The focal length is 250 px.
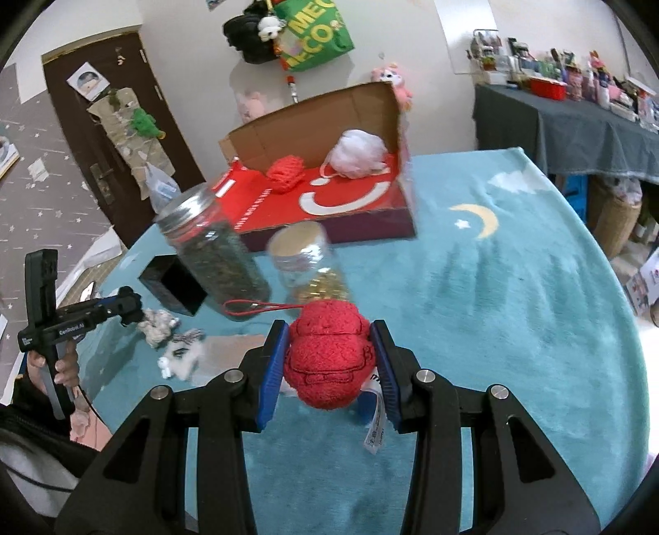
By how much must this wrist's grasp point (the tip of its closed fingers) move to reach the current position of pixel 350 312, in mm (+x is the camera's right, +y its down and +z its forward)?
(10, -14, -14)

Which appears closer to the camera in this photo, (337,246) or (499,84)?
(337,246)

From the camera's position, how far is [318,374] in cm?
9.1

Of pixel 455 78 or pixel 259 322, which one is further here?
pixel 455 78

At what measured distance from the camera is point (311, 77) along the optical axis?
1.048 m

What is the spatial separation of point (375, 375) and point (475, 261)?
155mm

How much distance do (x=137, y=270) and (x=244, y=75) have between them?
4.096ft

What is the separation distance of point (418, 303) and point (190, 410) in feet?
0.560

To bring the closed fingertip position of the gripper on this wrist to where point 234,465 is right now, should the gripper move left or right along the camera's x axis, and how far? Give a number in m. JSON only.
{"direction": "left", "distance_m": 0.022}

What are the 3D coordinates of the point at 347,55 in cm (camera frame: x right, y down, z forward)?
(9.7, -100.0, 92.6)

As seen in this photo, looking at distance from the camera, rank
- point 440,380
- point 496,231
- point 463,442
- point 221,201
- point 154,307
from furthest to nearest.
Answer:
1. point 221,201
2. point 154,307
3. point 496,231
4. point 463,442
5. point 440,380

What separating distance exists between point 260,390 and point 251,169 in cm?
53.2

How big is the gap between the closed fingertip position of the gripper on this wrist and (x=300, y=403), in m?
0.069

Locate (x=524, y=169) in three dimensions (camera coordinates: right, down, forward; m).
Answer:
(0.283, -0.134, 0.266)

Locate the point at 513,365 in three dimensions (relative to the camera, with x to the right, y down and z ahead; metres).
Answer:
(0.120, 0.066, 0.121)

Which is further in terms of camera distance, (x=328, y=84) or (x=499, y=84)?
(x=328, y=84)

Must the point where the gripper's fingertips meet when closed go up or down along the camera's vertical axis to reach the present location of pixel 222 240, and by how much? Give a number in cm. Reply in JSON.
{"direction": "up", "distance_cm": 5.5}

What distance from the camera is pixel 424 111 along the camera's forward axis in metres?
1.031

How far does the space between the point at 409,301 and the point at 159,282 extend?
0.247 meters

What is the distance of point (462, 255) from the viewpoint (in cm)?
20.6

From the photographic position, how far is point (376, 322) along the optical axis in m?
0.112

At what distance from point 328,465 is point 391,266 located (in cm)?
17.1

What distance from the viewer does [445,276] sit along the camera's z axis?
196 mm

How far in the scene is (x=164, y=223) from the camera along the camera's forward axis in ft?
0.536

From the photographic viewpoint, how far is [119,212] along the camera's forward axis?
1051mm

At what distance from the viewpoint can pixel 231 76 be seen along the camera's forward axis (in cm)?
110.0

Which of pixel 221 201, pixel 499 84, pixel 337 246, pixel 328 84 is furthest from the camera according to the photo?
pixel 328 84
